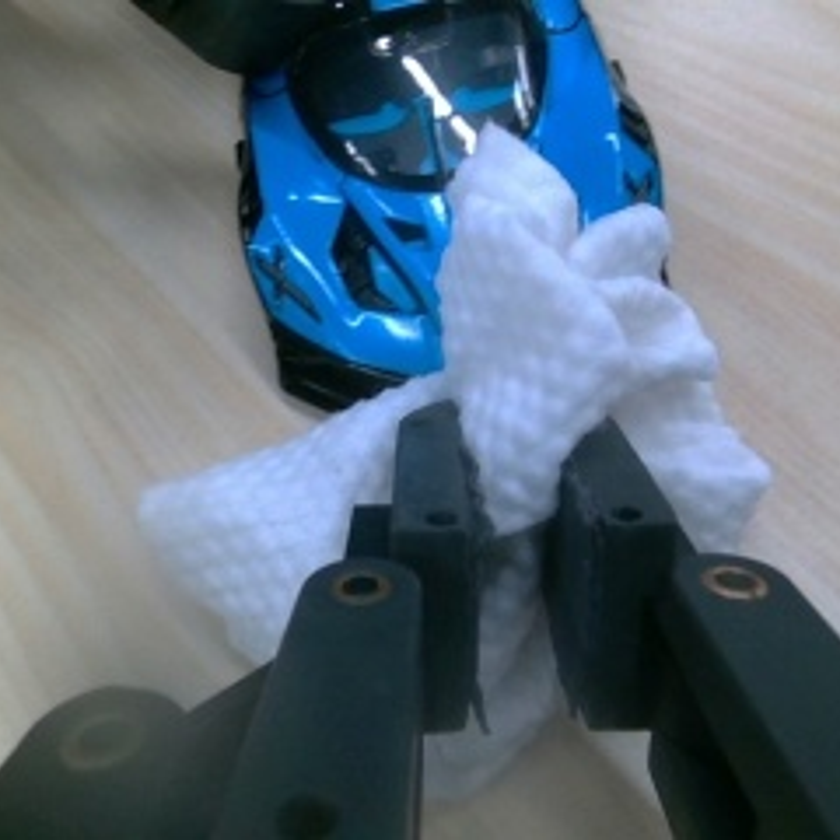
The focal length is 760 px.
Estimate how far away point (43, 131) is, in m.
0.17
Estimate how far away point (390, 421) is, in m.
0.09
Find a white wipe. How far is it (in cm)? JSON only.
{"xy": [575, 341], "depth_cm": 7.5}
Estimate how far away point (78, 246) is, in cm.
15.4
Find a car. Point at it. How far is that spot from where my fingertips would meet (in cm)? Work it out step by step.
Where the fingertips would meet: at (492, 463), depth: about 11.2 cm
Car: at (369, 106), depth: about 12.5 cm
Forward = object depth - fingertip depth = 12.5 - 11.2 = 1.3 cm
Right of the fingertips: about -1.9 cm
Down from the fingertips: about -5.8 cm
Straight-line distance = sqrt(forward^2 + right^2 + down^2) = sqrt(1.3^2 + (-1.9)^2 + (-5.8)^2) = 6.2 cm
